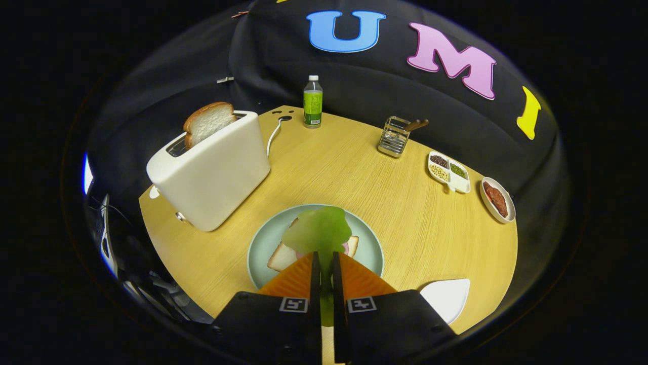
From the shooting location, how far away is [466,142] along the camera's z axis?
0.464 meters

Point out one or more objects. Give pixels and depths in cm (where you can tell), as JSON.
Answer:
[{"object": "pale plate", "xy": [263, 243], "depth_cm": 22.8}, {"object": "bread", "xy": [283, 255], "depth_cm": 21.2}, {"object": "leafy greens", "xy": [319, 231]}]

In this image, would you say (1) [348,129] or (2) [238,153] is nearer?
(2) [238,153]

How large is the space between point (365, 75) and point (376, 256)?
0.659 m

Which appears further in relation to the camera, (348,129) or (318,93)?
(348,129)

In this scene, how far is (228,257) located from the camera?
0.215 metres

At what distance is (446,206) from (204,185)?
1.592 ft

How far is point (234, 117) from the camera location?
0.211 meters

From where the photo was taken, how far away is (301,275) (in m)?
0.102

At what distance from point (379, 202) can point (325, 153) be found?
0.208 meters

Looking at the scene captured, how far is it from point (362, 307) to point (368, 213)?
0.254 m

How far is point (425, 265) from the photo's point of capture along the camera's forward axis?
23.0 cm

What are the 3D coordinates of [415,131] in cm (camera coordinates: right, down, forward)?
(34.6, -26.6, 55.8)

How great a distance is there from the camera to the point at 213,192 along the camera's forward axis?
214 mm

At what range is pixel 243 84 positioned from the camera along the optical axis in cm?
64.3

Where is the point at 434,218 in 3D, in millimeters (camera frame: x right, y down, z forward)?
(228, 73, 302)

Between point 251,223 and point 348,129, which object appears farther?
point 348,129

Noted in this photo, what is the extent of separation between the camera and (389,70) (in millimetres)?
415
